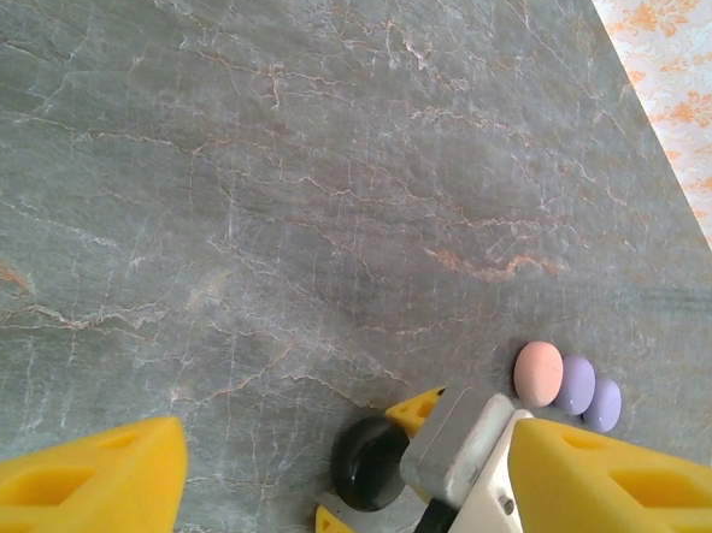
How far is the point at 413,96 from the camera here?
288 mm

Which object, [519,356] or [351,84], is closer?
[351,84]

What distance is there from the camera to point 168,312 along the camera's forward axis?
195 millimetres

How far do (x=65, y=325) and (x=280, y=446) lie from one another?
0.377 ft

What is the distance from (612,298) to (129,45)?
478mm

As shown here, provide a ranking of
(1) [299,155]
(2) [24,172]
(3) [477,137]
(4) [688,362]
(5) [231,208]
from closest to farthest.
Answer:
(2) [24,172], (5) [231,208], (1) [299,155], (3) [477,137], (4) [688,362]

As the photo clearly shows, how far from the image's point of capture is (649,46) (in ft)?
1.61

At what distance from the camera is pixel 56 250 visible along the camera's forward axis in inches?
6.61

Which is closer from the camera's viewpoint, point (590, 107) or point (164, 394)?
point (164, 394)

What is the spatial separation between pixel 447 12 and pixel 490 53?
0.05 metres

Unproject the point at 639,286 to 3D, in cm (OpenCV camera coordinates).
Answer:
(31.5, 2.3, 53.4)

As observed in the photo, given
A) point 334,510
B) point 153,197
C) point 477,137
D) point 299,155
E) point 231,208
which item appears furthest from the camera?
point 477,137

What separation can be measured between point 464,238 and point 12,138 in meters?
0.26

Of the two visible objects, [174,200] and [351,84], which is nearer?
[174,200]

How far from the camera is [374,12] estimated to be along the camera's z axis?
0.870ft

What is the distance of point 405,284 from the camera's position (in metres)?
0.29

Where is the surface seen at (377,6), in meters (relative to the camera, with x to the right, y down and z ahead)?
(0.012, -0.148, 0.267)

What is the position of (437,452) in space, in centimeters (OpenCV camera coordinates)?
(2.7, 6.1, 15.6)

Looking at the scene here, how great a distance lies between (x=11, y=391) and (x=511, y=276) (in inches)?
12.36

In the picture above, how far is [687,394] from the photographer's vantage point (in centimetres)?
65.8

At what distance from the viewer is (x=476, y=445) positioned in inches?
5.96

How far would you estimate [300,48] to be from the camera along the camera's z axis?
0.768 feet

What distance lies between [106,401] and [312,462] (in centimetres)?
11.1
